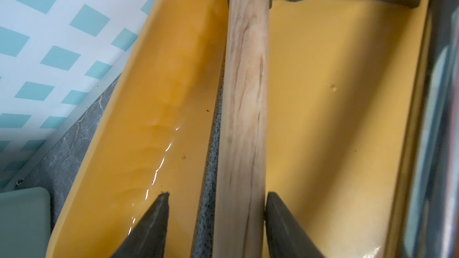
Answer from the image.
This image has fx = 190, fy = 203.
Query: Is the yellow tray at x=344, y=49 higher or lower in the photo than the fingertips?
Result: higher
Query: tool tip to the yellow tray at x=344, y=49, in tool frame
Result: right: 3.8 inches / up: 2.3 inches / forward: 3.1 inches
